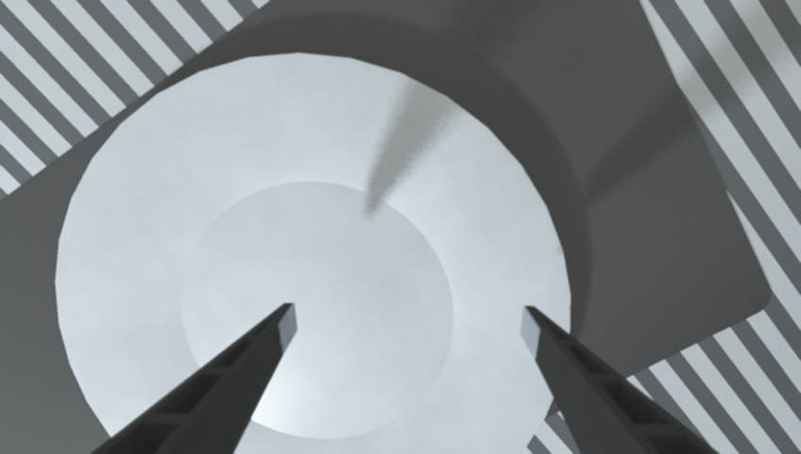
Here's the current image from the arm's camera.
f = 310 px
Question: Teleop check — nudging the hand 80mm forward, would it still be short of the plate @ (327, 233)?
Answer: no

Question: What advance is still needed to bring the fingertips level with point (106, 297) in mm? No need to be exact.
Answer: 25mm

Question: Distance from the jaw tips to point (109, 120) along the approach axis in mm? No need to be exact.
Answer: 48mm

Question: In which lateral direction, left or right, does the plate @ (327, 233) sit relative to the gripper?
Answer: left

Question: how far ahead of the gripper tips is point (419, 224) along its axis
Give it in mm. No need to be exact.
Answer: 37mm

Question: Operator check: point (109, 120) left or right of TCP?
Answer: left

